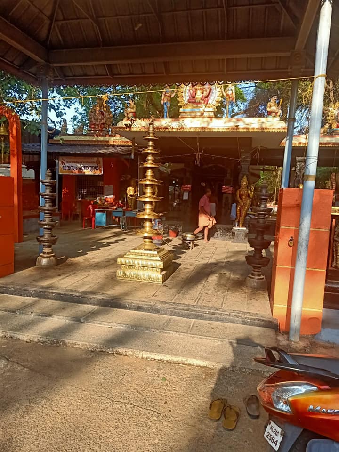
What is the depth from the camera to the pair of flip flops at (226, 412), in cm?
251.6
